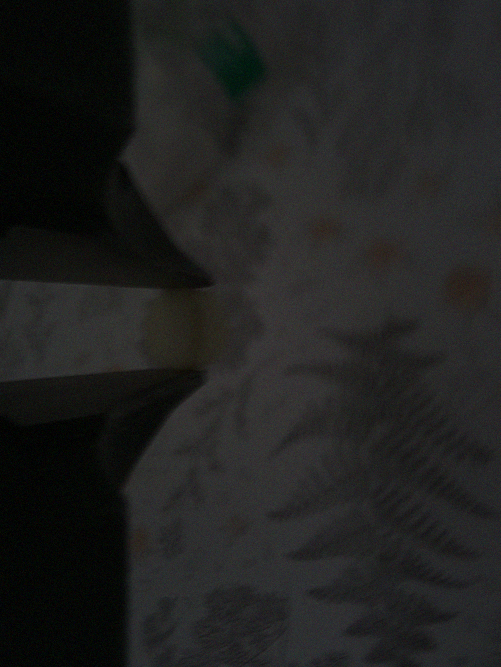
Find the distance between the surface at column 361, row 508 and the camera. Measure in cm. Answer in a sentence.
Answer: I'd say 18.6 centimetres.
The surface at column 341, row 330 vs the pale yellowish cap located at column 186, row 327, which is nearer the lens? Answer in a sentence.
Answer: I'd say the pale yellowish cap located at column 186, row 327.
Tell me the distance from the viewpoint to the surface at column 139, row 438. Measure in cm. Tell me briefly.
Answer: Roughly 8.4 centimetres.
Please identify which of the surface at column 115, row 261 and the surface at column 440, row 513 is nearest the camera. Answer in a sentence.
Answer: The surface at column 115, row 261 is nearer.
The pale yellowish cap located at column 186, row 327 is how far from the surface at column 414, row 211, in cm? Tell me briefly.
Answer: ~13.6 centimetres
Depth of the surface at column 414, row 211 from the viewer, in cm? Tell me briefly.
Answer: About 20.2 centimetres from the camera.
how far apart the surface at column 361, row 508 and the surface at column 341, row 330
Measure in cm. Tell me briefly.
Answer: Roughly 8.4 centimetres.
